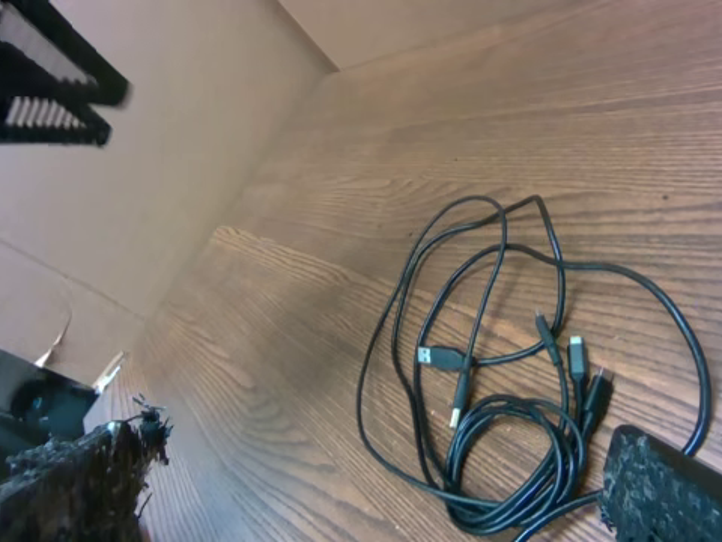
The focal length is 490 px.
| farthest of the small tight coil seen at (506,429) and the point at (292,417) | The point at (292,417) |
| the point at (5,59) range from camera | 23.2 cm |
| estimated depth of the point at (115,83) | 25.5 cm |
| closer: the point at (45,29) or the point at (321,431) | The point at (45,29) |
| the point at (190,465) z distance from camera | 55.5 cm |
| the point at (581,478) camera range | 26.3 cm |
